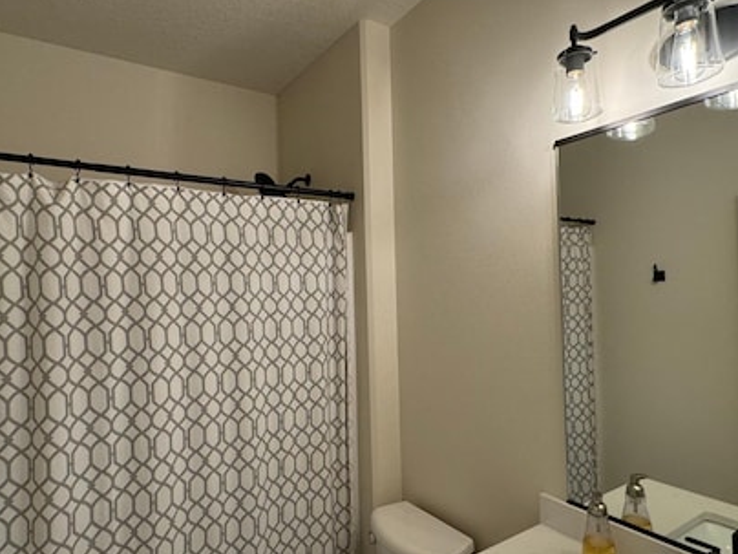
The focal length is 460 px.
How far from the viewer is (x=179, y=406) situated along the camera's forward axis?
4.96 feet

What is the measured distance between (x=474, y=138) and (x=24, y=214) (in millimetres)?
1353

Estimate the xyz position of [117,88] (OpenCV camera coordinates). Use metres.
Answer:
(-1.11, -0.83, 2.08)

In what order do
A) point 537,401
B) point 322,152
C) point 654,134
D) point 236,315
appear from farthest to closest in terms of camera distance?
point 322,152 → point 236,315 → point 537,401 → point 654,134

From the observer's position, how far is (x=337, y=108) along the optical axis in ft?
6.34

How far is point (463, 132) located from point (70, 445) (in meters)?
1.52

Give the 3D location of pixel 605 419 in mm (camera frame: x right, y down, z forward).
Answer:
(599, 361, 1120)

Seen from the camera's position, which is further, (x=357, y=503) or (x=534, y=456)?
(x=357, y=503)

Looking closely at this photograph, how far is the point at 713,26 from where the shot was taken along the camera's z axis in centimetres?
83

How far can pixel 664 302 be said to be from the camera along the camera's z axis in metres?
1.02

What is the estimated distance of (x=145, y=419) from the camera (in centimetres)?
145

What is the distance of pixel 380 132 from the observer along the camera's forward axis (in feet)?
5.85

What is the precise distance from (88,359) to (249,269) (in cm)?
56

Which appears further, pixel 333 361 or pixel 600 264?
pixel 333 361

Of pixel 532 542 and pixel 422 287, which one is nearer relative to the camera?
pixel 532 542

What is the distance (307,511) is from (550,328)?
116 cm

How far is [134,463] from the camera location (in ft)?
4.71

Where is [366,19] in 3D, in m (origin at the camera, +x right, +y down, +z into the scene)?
(-0.01, -0.99, 1.77)

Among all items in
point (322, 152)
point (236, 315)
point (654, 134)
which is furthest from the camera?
point (322, 152)

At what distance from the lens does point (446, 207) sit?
1.55 metres

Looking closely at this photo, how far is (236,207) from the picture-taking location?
1642 millimetres

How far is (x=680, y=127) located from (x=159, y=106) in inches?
82.0

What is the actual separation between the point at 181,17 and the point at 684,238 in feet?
6.06
